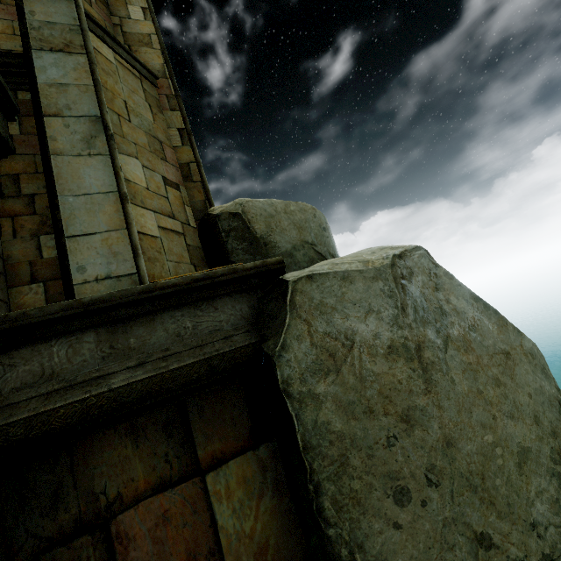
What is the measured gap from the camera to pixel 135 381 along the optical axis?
2.66 meters

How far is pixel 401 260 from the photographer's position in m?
3.44

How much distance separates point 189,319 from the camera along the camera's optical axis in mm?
3211

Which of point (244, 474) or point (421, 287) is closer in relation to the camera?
point (244, 474)

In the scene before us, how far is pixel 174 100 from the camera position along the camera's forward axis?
575 centimetres

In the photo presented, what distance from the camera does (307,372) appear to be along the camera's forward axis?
282cm

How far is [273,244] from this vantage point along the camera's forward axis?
445 centimetres

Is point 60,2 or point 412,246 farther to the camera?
point 60,2

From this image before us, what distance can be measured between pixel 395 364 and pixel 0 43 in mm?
7063

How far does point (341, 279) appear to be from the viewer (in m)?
3.13

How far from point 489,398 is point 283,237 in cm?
338

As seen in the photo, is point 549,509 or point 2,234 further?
point 2,234

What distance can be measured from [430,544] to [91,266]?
4.33m

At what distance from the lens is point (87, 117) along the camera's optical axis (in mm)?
3680

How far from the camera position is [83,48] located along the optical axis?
157 inches

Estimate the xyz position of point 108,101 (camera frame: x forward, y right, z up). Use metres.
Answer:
(4.23, -2.60, 2.71)

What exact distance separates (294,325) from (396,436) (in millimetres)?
1452

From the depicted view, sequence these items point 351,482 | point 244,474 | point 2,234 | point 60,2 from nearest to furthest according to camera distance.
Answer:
point 351,482
point 244,474
point 2,234
point 60,2

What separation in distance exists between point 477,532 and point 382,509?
95cm

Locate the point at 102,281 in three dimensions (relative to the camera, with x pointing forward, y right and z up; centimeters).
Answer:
(312, -198, -1)

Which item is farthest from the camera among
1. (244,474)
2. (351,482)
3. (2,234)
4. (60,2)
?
(60,2)

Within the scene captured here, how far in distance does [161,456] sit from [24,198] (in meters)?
3.61

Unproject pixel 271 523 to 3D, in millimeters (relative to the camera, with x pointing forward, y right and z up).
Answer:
(2805, -92, -2432)
